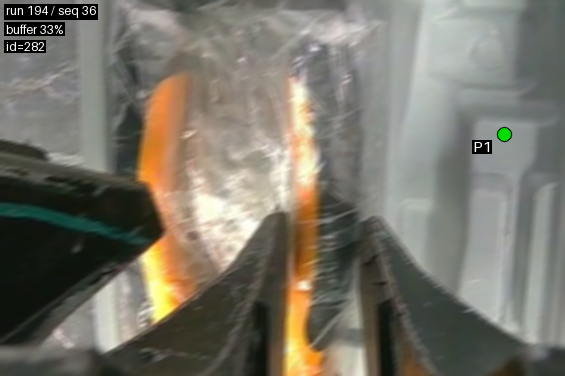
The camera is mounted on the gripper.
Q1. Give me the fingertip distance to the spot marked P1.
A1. ~4.8 cm

